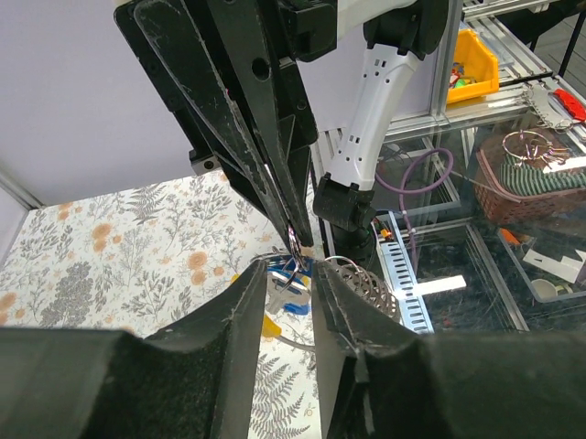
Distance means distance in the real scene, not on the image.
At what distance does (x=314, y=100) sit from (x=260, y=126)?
0.667 meters

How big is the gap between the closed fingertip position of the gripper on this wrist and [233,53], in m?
0.095

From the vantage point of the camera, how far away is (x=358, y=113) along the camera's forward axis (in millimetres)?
497

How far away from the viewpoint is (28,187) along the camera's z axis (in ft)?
2.878

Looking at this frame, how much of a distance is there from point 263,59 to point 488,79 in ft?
2.707

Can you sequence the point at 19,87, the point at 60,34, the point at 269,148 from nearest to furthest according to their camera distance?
the point at 269,148, the point at 60,34, the point at 19,87

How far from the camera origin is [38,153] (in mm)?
805

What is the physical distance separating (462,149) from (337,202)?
1.224ft

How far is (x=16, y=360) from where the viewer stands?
0.103 feet

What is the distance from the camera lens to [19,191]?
864mm

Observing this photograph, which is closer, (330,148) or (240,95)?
(240,95)

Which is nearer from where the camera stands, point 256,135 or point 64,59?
point 256,135

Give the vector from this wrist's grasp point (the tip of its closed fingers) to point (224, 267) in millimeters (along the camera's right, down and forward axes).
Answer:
(-127, 61, 510)

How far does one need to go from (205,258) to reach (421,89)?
0.580 m

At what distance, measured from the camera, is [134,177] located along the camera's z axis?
0.888 meters

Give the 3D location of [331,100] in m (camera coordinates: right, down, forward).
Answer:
(0.081, -0.274, 0.783)

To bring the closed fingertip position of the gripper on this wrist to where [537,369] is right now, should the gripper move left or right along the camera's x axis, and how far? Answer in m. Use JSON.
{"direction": "right", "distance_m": 0.025}

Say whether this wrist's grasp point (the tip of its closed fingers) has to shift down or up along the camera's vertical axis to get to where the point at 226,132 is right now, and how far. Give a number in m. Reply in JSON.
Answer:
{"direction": "up", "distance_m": 0.059}

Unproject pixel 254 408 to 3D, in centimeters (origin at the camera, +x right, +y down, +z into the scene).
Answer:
(-5.8, 26.1, 50.2)

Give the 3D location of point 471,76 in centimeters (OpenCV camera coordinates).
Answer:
(43.1, -36.3, 86.3)

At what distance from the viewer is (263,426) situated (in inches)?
19.12

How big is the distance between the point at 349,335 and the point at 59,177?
3.274 feet

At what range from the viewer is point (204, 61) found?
153 millimetres

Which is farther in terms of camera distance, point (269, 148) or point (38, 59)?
point (38, 59)

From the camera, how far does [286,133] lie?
18.6cm

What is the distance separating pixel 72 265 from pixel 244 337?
79.4 centimetres

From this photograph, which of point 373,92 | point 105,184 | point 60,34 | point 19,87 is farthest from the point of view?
point 105,184
